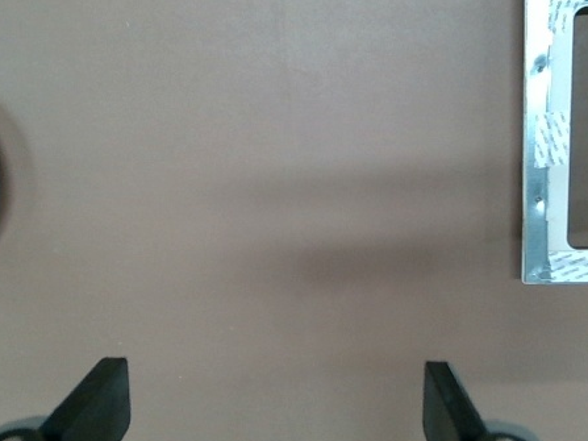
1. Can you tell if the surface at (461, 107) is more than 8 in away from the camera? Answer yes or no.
Yes
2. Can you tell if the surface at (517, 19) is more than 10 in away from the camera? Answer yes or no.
Yes
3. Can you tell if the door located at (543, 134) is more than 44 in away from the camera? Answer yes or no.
No
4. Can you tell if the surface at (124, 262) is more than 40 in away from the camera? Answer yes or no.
No
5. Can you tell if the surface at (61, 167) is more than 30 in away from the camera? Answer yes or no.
No
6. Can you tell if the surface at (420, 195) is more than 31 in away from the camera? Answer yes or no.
No
